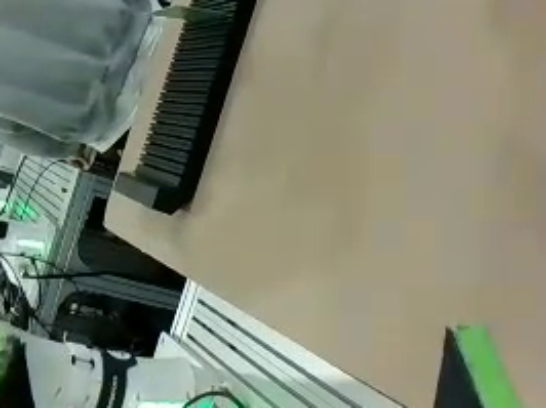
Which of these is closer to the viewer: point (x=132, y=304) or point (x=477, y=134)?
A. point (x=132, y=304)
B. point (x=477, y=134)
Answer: B
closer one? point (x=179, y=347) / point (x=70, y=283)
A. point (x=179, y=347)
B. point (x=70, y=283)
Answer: A
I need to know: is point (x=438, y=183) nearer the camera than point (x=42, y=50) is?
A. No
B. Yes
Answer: B
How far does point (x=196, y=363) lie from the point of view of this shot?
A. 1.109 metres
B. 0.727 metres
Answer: A
